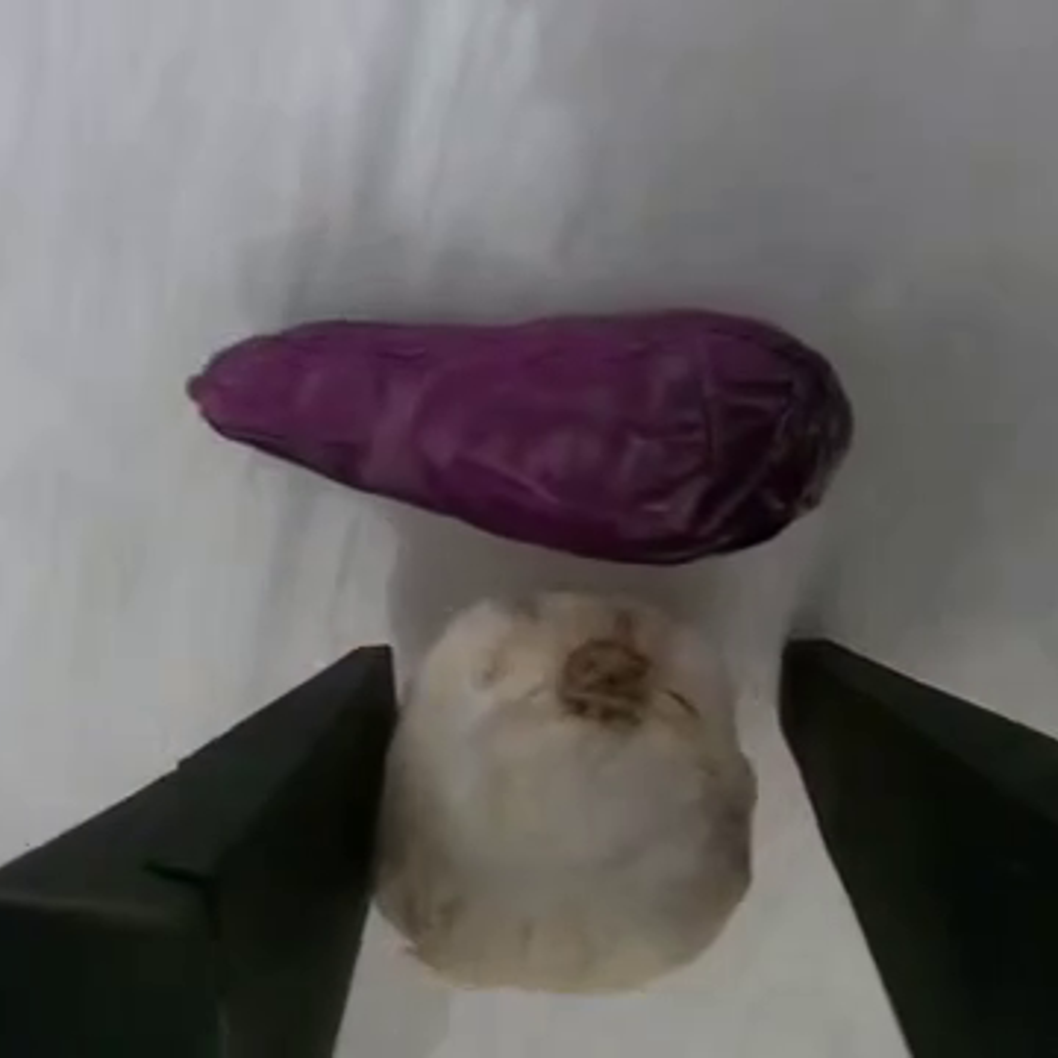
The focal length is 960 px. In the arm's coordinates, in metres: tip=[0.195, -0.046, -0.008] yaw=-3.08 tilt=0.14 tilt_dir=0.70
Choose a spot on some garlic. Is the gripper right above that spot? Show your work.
Garlic: pixel (568, 777)
Spot straight below the gripper: (595, 706)
Gap right in the image ≈ -0.001 m
Gap up in the image ≈ 0.011 m, ignoring height (the point only appears below the landing spot because of the viewpoint)
Image right, in the arm's axes = (cos(yaw), sin(yaw)) = (cos(-3.08), sin(-3.08)) = (-0.998, -0.062)
Image up, in the arm's axes = (-sin(yaw), cos(yaw)) = (0.062, -0.998)
Move = gap right × image right + gap up × image up = -0.001 × (-0.998, -0.062) + 0.011 × (0.062, -0.998) = (0.002, -0.011) m
Target = tip + move = (0.195, -0.046) + (0.002, -0.011) = (0.197, -0.057) m
Length of the move = √(0.002² + (-0.011)²) = 0.011 m
Lined up (within 0.02 m)? 0.011 < 0.02, so yes
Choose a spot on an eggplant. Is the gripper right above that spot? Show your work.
Eggplant: pixel (530, 433)
Spot straight below the gripper: (595, 706)
Gap right in the image ≈ -0.006 m
Gap up in the image ≈ 0.038 m
Image right, in the arm's axes = (cos(yaw), sin(yaw)) = (cos(-3.08), sin(-3.08)) = (-0.998, -0.062)
Image up, in the arm's axes = (-sin(yaw), cos(yaw)) = (0.062, -0.998)
Move = gap right × image right + gap up × image up = -0.006 × (-0.998, -0.062) + 0.038 × (0.062, -0.998) = (0.008, -0.038) m
Target = tip + move = (0.195, -0.046) + (0.008, -0.038) = (0.203, -0.084) m
Length of the move = √(0.008² + (-0.038)²) = 0.039 m
Lined up (within 0.02 m)? 0.039 ≥ 0.02, so no
